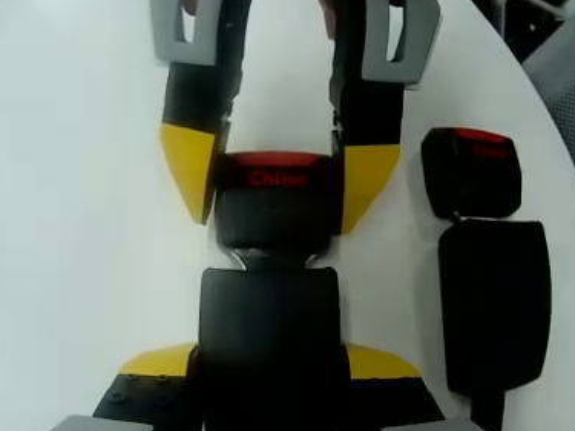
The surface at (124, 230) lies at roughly 14.7cm from the camera.
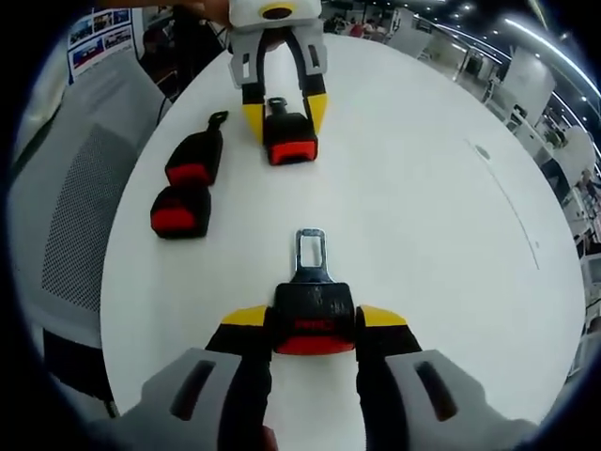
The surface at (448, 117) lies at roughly 33.7cm from the camera.
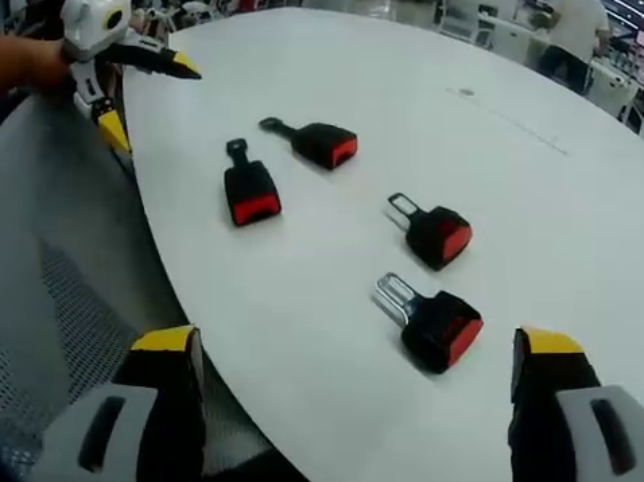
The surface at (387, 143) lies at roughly 39.9cm from the camera.
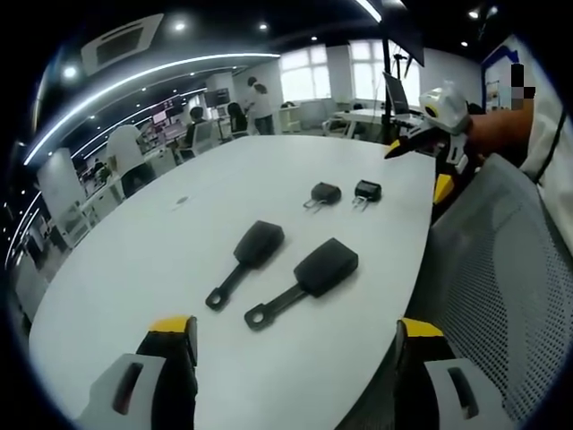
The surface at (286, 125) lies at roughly 333.0cm from the camera.
